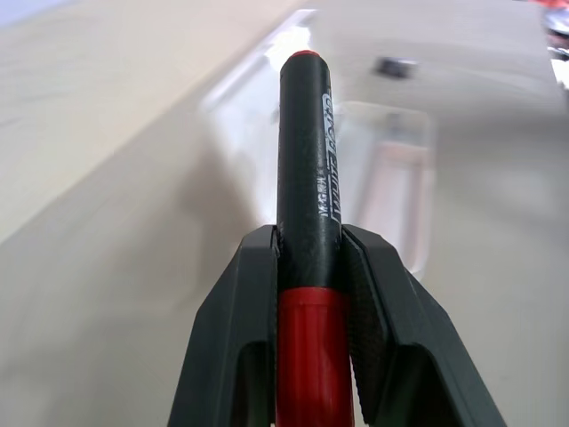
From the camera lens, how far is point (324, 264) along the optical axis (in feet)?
0.276

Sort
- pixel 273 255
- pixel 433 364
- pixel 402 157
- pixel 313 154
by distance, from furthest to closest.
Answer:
pixel 402 157, pixel 313 154, pixel 273 255, pixel 433 364

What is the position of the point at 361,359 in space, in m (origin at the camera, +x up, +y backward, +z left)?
(-0.030, -0.072, -0.016)

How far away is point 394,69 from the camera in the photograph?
16.14 inches

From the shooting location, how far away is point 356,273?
0.078 metres

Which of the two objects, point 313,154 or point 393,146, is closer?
point 313,154

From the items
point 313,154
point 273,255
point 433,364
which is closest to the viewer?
point 433,364

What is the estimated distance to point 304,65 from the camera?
4.89 inches

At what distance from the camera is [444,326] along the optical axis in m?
0.062

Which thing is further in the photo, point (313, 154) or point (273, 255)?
point (313, 154)

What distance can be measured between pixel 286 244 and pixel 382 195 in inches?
7.30

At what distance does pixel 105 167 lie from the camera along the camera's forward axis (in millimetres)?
286

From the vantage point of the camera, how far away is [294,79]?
122 millimetres

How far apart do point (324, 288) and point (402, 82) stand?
0.367m

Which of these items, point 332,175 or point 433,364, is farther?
point 332,175

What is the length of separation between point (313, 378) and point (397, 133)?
0.279 m

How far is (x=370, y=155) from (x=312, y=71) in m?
0.179

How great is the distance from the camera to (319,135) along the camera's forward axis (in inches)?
4.30

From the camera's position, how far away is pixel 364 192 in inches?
10.24

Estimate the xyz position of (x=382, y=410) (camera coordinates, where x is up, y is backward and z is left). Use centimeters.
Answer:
(-3.7, -6.5, -1.8)

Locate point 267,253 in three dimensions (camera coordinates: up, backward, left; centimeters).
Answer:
(-0.9, -7.7, 0.4)
